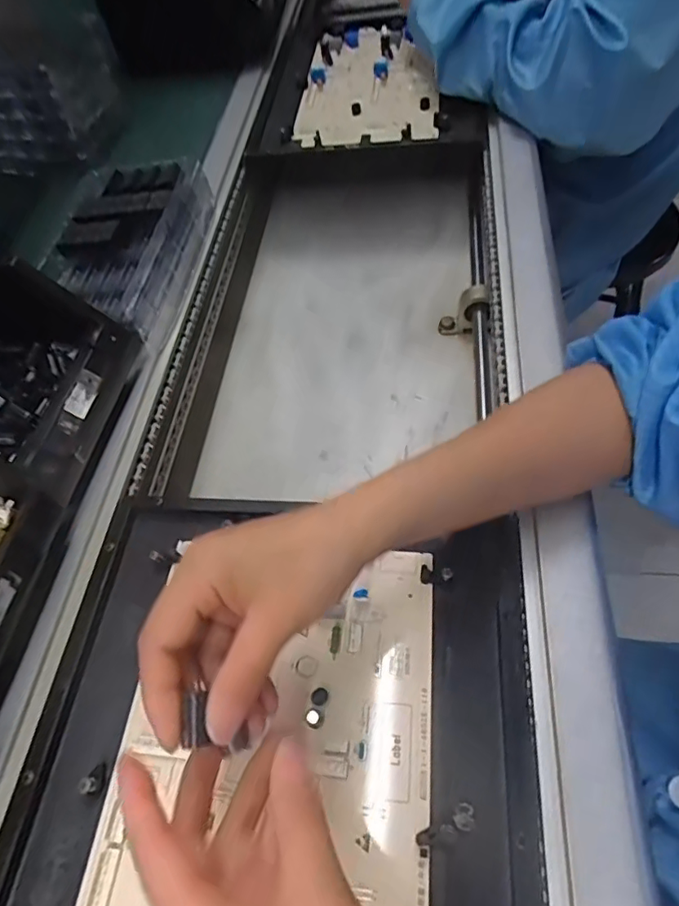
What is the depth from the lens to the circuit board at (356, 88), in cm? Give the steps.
Opposite edges: (299, 101), (439, 100)
True size across the view ≈ 18.3 cm
Apparent size = √((439 - 299)² + (101 - 100)²) = 140 px
Focal length ≈ 540 px
Depth = focal length × true size / apparent size = 540 × 18.3 / 140 = 70.6 cm
